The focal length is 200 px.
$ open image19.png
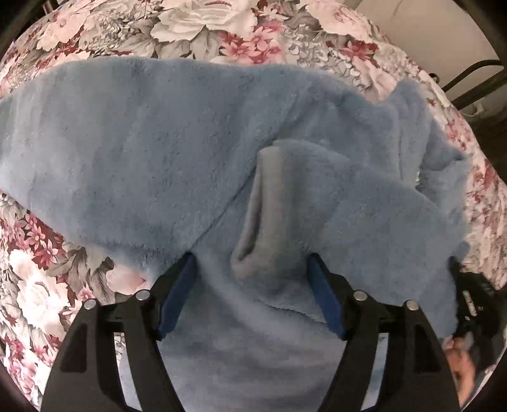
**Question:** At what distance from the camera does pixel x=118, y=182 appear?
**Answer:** 10.3 cm

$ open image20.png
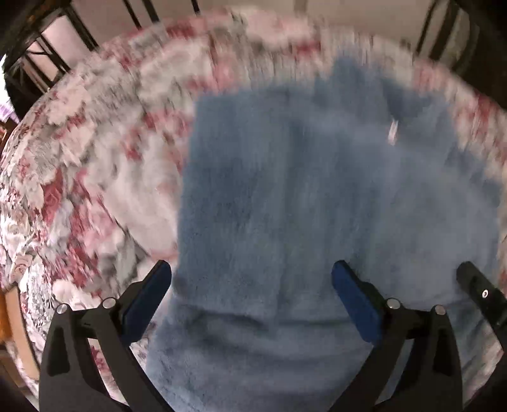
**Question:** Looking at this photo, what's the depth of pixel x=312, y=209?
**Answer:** 14.4 cm

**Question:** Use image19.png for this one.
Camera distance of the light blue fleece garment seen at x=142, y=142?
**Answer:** 10.3 cm

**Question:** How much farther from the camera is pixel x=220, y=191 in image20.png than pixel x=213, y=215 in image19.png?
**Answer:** 3.4 cm

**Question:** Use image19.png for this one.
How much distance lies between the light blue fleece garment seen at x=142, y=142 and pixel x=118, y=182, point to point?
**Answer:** 3.1 cm

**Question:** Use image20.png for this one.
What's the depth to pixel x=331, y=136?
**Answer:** 14.4 cm

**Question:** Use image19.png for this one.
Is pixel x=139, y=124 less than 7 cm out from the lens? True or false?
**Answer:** False

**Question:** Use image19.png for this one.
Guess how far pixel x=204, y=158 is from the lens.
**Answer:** 11.0 cm

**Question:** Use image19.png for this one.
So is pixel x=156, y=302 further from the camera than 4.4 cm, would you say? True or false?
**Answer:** True

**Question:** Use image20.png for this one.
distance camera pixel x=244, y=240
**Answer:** 14.1 cm

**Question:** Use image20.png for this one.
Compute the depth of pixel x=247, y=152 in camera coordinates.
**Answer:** 14.8 cm

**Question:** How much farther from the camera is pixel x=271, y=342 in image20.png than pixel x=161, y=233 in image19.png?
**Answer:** 2.2 cm

